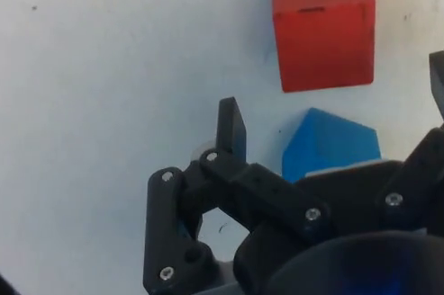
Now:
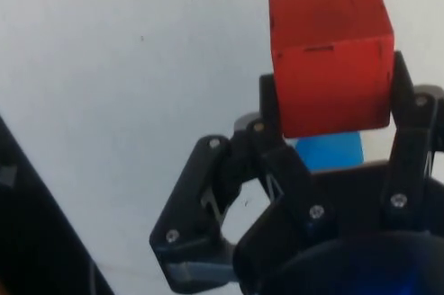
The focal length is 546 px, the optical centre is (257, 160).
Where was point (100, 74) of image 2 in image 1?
out of view
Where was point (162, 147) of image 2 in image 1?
[93, 164]
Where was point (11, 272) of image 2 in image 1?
out of view
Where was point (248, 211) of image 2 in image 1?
[224, 239]
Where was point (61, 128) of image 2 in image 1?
out of view
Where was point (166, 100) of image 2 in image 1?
[86, 99]
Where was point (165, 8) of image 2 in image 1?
out of view
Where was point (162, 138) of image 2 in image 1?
[91, 153]
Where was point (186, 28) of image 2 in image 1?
out of view
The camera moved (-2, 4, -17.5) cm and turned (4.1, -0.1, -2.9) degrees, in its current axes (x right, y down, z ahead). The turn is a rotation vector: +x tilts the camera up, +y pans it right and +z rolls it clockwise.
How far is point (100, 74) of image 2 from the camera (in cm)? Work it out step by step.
Same point in image 1: out of view, so can't triangulate
Estimated depth ≈ 52.6 cm
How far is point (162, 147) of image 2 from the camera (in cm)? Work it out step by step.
Same point in image 1: (93, 164)
Lens distortion: small
With the camera's turn undone = (93, 164) rotated by (-4.1, 0.1, 2.9) degrees = (93, 195)
Disparity in x = 93 − 162 = -69 px
Pixels from centre = 93 − 257 = -164 px
Depth = (focal length × move right − pixels from centre × move ahead) ÷ disparity = (546 × (-2) − (-164) × (-17.5)) ÷ (-69) = (-1092 − 2870) ÷ (-69) = -3962 ÷ (-69) = 57.4 cm
